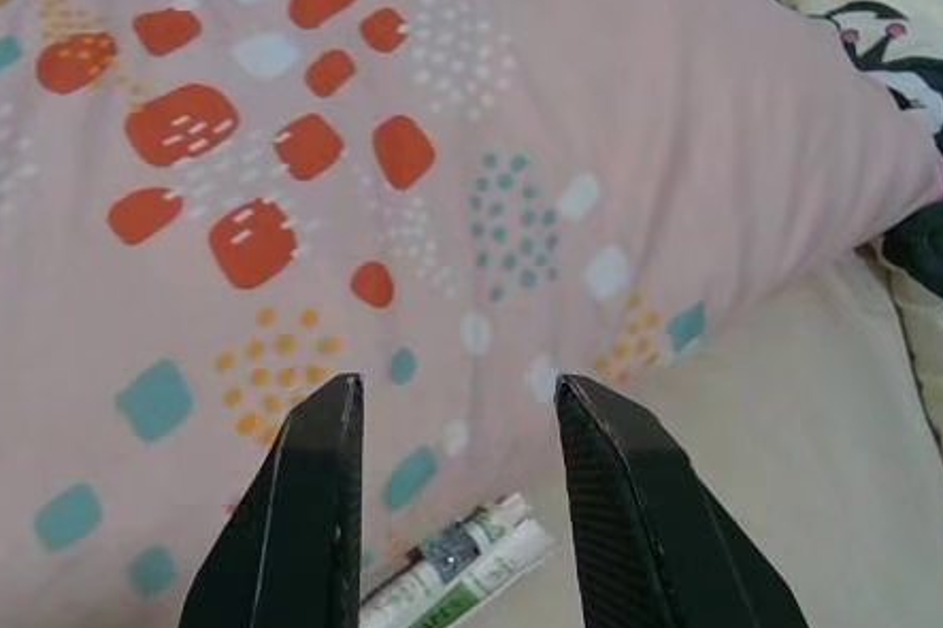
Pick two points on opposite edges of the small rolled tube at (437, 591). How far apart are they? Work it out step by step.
Real size ≈ 3.5 cm
Endpoints: (415, 562), (459, 620)
Size in the image = √((459 - 415)² + (620 - 562)²) = 73 px
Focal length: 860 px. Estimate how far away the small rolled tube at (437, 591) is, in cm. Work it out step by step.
Distance from the camera = focal length · real size / size in the image = 860 · 3.5 / 73 = 41.2 cm
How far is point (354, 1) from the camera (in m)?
0.400
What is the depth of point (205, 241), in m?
0.338
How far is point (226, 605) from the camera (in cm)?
7.4
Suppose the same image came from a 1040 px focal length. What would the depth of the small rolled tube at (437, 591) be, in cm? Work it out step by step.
Distance from the camera = focal length · real size / size in the image = 1040 · 3.5 / 73 = 49.9 cm
